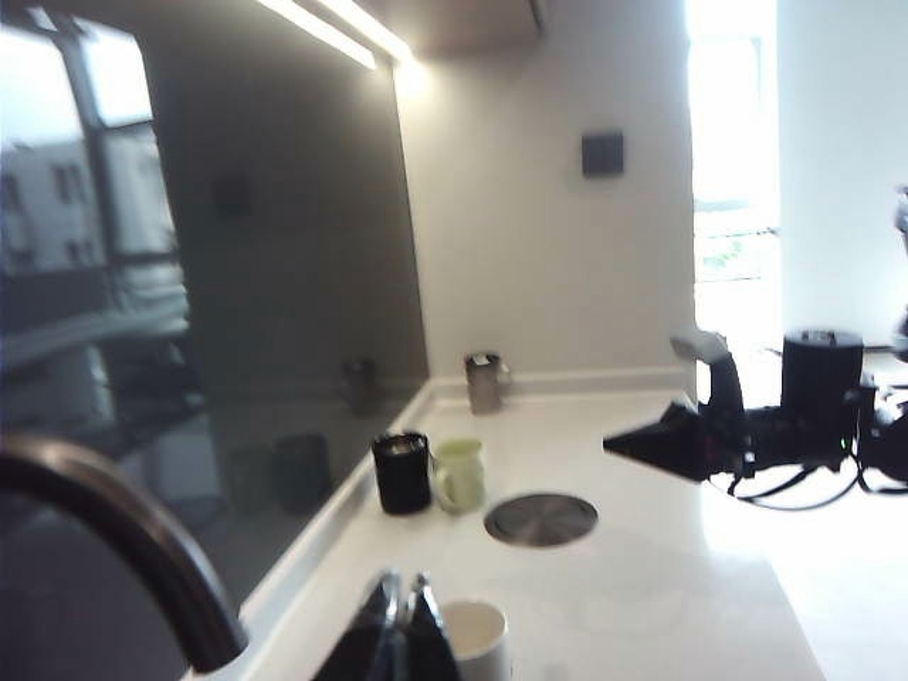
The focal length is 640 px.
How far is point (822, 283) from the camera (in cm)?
353.5
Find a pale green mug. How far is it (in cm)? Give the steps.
Position in the image: (457, 473)
Edges: (458, 439), (458, 514)
Apparent size = 514 - 439 = 75 px
Real size ≈ 11.4 cm
Distance from the camera = focal length · real size / apparent size = 640 · 11.4 / 75 = 97.3 cm
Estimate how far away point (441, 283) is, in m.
1.478
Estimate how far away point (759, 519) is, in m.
0.883
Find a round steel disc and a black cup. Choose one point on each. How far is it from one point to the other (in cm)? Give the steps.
Round steel disc: at (539, 521), depth ≈ 93.6 cm
Black cup: at (400, 473), depth ≈ 99.4 cm
Gap across the image ≈ 21.6 cm
Depth gap = 99.4 - 93.6 = 5.8 cm
Total distance = √(gap across the image² + depth gap²) = √(21.6² + 5.8²) = 22.4 cm
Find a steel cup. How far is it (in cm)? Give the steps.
Position in the image: (483, 380)
Edges: (485, 352), (485, 413)
Apparent size = 413 - 352 = 61 px
Real size ≈ 13.5 cm
Distance from the camera = focal length · real size / apparent size = 640 · 13.5 / 61 = 141.6 cm
